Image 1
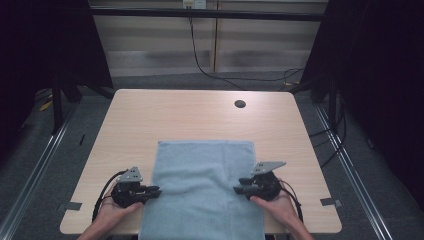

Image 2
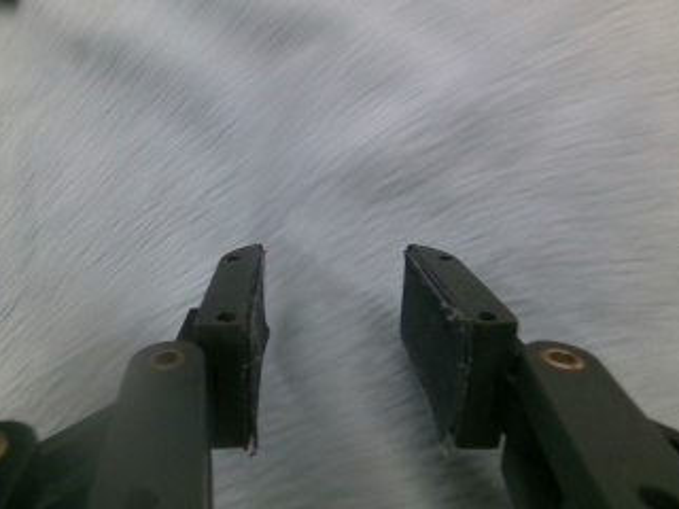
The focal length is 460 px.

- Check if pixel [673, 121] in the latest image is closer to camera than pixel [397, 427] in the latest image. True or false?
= False.
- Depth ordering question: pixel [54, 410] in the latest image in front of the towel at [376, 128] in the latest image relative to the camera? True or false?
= True.
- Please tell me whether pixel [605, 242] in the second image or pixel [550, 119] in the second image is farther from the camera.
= pixel [550, 119] in the second image
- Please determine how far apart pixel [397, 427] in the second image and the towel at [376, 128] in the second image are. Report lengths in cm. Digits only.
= 11.0
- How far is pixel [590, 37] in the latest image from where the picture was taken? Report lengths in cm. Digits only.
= 19.2
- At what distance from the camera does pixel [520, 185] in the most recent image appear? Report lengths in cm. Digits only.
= 16.3
